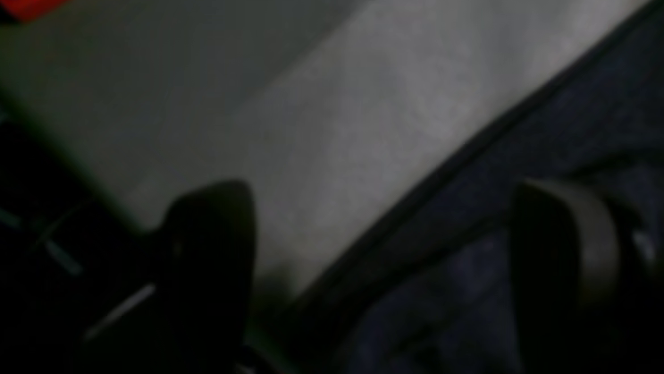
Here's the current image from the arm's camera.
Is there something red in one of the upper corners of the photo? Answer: Yes, there is a bit of something red in the top left corner.
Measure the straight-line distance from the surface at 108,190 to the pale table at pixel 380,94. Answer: Around 94 millimetres.
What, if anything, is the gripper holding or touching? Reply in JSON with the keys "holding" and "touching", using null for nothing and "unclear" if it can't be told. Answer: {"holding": null, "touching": "unclear"}
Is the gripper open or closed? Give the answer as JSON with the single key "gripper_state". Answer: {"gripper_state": "open"}
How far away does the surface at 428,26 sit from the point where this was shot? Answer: Around 179 millimetres.
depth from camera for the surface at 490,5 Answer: Around 182 millimetres.
